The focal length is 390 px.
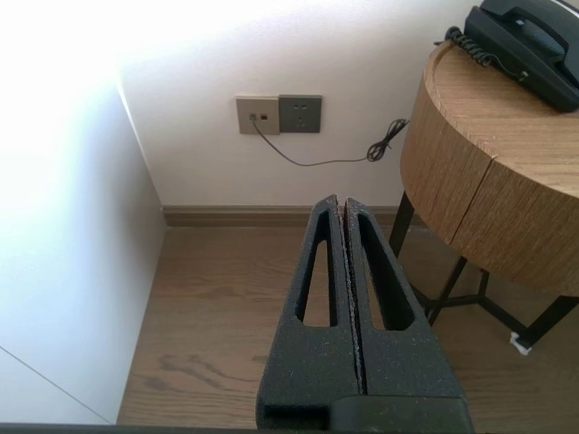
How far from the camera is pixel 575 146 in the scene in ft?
1.370

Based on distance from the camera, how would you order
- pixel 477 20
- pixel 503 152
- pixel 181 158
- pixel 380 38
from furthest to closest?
pixel 181 158
pixel 380 38
pixel 477 20
pixel 503 152

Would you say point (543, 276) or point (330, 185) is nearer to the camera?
point (543, 276)

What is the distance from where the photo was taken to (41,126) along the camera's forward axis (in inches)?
22.18

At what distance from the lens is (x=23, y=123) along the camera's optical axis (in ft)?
1.741

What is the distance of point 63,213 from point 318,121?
50.5cm

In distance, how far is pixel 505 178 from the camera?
394 mm

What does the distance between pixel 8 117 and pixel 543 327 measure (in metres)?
0.974

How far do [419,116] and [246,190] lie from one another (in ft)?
1.925

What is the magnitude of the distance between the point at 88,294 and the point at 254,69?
0.509 m

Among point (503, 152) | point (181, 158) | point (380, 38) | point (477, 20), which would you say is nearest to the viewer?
point (503, 152)

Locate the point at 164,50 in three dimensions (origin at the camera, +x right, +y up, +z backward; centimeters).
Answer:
(-22.9, 30.7, -73.3)

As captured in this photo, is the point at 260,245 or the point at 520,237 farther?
the point at 260,245

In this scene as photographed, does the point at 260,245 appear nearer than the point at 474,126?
No

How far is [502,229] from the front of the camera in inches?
16.89

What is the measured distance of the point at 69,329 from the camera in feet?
2.096

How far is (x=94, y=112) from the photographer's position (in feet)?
2.325

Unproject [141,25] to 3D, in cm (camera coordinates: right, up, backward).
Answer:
(-25.9, 33.6, -70.1)

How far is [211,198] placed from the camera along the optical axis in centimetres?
103.9

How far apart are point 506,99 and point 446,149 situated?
0.115 m

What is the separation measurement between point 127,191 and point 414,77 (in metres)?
0.635

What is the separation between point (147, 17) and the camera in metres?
0.690

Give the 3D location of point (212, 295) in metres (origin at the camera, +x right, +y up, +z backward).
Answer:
(-0.189, -0.193, -0.973)
